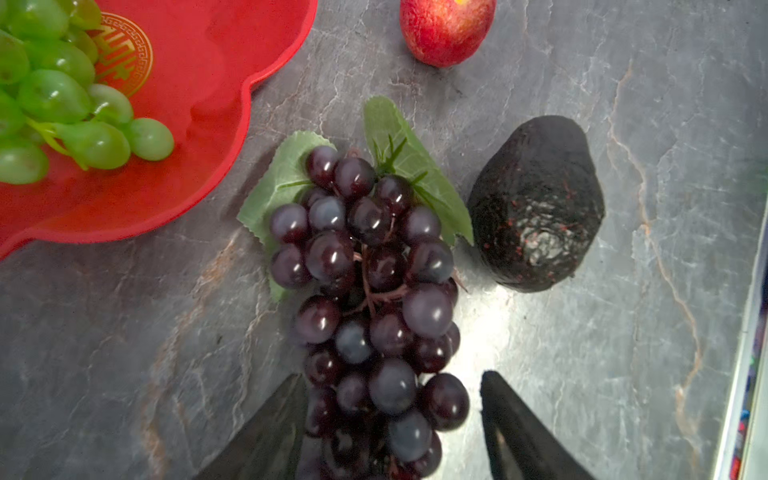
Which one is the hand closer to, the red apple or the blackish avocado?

The blackish avocado is closer.

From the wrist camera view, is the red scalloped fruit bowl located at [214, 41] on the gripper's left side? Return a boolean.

true

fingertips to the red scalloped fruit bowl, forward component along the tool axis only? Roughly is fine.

About 13 centimetres along the axis.

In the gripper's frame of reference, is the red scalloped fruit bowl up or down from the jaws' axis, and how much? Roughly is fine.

Go 11 centimetres up.

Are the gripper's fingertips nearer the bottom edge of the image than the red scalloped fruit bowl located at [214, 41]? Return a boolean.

True.

